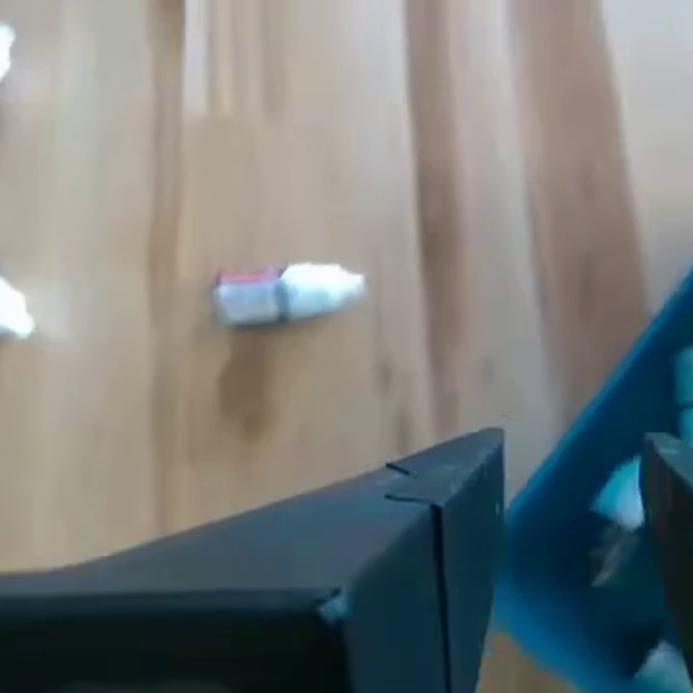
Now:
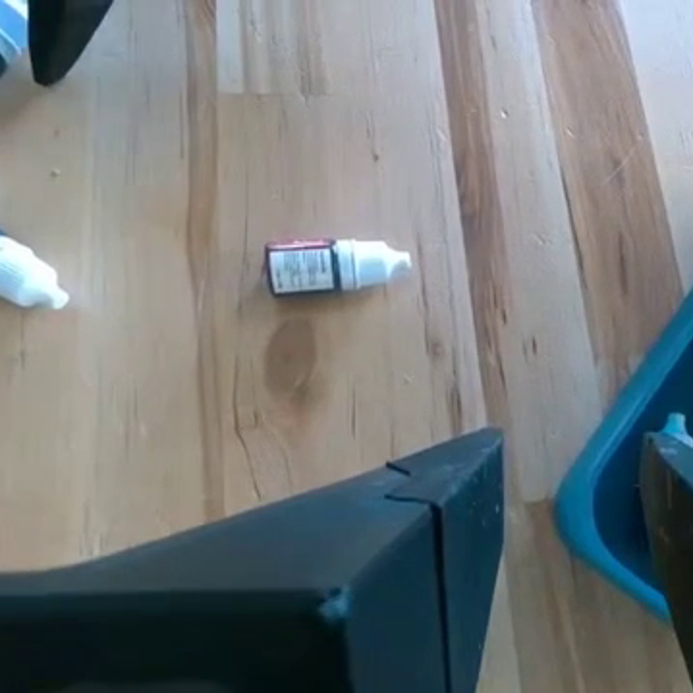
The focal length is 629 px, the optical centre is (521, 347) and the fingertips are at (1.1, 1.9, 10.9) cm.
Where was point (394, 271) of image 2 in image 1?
[346, 296]
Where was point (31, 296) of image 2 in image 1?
out of view
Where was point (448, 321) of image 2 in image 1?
[401, 345]
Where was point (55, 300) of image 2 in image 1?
[17, 329]
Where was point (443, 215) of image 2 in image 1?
[399, 236]
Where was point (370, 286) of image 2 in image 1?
[319, 314]
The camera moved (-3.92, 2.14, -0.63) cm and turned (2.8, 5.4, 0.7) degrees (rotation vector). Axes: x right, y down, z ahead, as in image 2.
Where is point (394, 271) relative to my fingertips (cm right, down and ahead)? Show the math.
In image 1: (346, 296)
Lens distortion: small
With the camera's turn undone = (346, 296) rotated by (-2.8, -5.4, -0.7) degrees = (280, 328)
Shift in x = 280 − 394 = -114 px
Pixels from centre = 280 − 521 = -241 px
Depth = (focal length × move right − pixels from centre × move ahead) / shift = (629 × (-3.92) − (-241) × (-0.63)) / (-114) = (-2465.68 − 151.83) / (-114) = -2617.51 / (-114) = 23.0 cm
Right of the camera = (x − centre x) × depth / focal length = (394 − 521) × 23.0 / 629 = -4.6 cm
Down from the camera = (y − centre y) × depth / focal length = (271 − 347) × 23.0 / 629 = -2.8 cm
From the fingertips = (right, down, depth) − fingertips = (-4.6, -2.8, 23.0) − (1.1, 1.9, 10.9) = (-5.7, -4.7, 12.1) cm
Between the fingers? no
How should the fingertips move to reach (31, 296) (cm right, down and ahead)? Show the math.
In image 1: out of view, so can't triangulate
Estimated depth ≈ 19.4 cm
Right of the camera ≈ -15.3 cm
Down from the camera ≈ -1.6 cm
From the fingertips = (right, down, depth) − fingertips = (-15.3, -1.6, 19.4) − (1.1, 1.9, 10.9) = (-16.4, -3.5, 8.5) cm
Between the fingers? no
